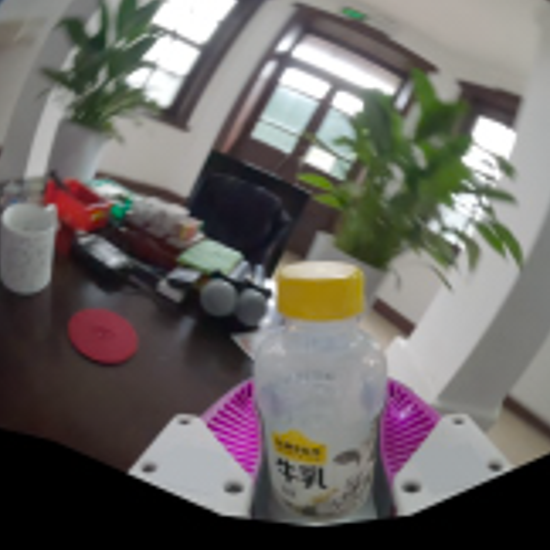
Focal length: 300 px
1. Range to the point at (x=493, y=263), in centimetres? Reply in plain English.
From where the picture was taken, the point at (x=493, y=263) is about 94.4 cm away.
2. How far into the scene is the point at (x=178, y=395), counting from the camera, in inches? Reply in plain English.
From the lens, the point at (x=178, y=395) is about 11.0 in away.
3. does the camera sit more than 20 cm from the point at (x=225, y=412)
No.
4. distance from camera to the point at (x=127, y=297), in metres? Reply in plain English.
The point at (x=127, y=297) has a depth from the camera of 0.383 m.
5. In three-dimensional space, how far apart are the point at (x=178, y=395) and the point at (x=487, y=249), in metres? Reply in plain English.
The distance from the point at (x=178, y=395) to the point at (x=487, y=249) is 1.247 m.
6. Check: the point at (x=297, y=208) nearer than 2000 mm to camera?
Yes.
